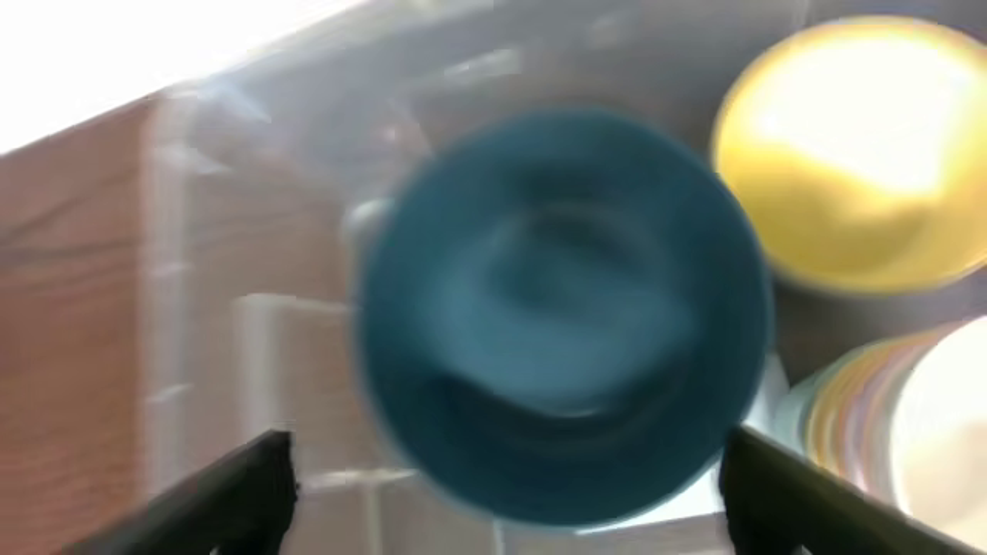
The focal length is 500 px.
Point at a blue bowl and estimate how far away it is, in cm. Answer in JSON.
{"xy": [563, 307], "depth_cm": 25.8}
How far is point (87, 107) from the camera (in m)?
0.436
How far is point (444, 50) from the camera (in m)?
0.366
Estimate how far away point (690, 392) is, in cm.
22.3
